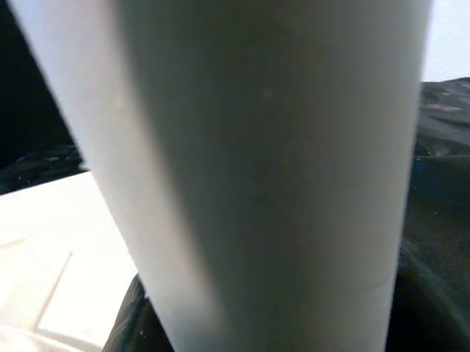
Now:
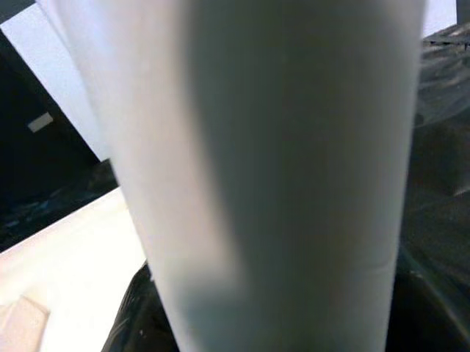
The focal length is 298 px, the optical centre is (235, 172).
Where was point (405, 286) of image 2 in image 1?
on the gripper
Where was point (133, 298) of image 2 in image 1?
on the gripper
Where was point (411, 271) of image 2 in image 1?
on the gripper
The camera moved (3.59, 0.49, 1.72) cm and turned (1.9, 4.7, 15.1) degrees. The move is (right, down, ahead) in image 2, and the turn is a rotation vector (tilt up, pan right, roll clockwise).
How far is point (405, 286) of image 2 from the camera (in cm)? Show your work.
Same point in image 1: it moves with the camera, so can't triangulate
Estimated depth ~ 6.3 cm
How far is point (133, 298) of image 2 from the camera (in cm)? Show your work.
Same point in image 1: it moves with the camera, so can't triangulate
Estimated depth ~ 6.4 cm
